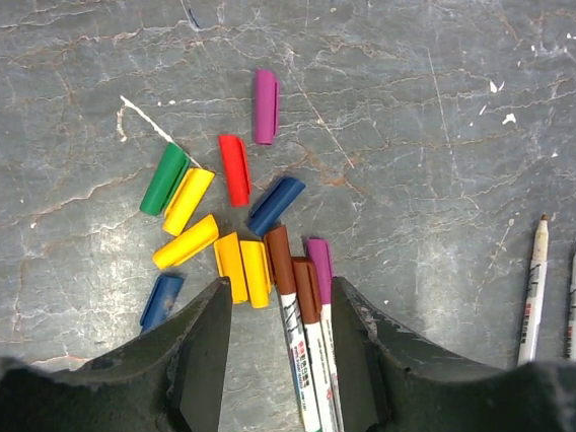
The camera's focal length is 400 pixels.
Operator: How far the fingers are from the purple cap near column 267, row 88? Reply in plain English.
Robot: It measures 13.0 cm.
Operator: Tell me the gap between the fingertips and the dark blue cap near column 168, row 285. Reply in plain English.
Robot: 10.1 cm.
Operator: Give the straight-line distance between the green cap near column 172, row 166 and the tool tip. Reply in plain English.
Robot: Close to 11.0 cm.
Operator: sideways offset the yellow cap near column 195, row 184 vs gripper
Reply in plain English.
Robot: Close to 4.8 cm to the left.
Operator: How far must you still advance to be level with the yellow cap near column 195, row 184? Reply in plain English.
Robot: 8.5 cm.
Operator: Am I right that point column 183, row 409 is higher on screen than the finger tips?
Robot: No.
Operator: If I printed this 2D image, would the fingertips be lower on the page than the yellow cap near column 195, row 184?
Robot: Yes.
